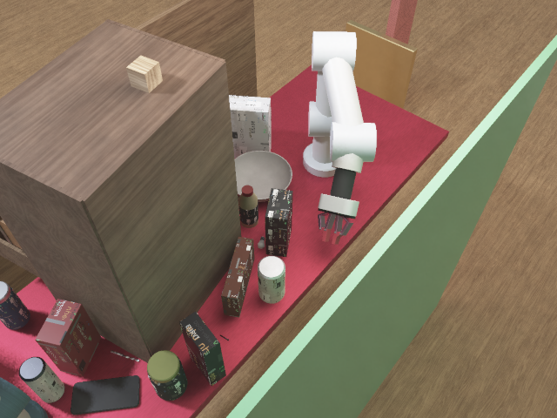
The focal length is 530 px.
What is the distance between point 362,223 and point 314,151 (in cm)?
25.9

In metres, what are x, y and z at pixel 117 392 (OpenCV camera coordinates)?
(-0.356, 0.406, 1.175)

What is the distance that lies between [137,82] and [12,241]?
1.596 feet

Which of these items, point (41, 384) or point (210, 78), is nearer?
point (210, 78)

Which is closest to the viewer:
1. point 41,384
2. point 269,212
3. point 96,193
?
point 96,193

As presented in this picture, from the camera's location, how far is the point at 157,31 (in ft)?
5.425

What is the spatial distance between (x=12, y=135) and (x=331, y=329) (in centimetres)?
59.5

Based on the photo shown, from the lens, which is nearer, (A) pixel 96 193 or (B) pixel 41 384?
(A) pixel 96 193

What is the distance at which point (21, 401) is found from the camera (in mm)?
1022

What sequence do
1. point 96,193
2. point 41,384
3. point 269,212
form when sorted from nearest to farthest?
point 96,193, point 41,384, point 269,212

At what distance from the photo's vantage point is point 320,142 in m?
1.514

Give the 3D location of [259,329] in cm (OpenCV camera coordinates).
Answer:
(-4.5, 29.0, 127.9)

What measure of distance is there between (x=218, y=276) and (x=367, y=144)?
0.495 m

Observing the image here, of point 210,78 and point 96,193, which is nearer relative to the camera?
point 96,193

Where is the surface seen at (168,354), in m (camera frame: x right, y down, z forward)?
(-0.232, 0.307, 1.116)

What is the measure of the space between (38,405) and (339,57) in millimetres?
1052

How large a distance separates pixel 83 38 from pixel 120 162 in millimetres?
346

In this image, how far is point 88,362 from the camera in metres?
1.218

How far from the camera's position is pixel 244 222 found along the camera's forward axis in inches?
57.27

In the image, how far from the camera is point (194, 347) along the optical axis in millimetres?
1100

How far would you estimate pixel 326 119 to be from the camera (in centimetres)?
144.3

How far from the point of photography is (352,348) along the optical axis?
1142mm

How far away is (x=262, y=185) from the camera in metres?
1.561
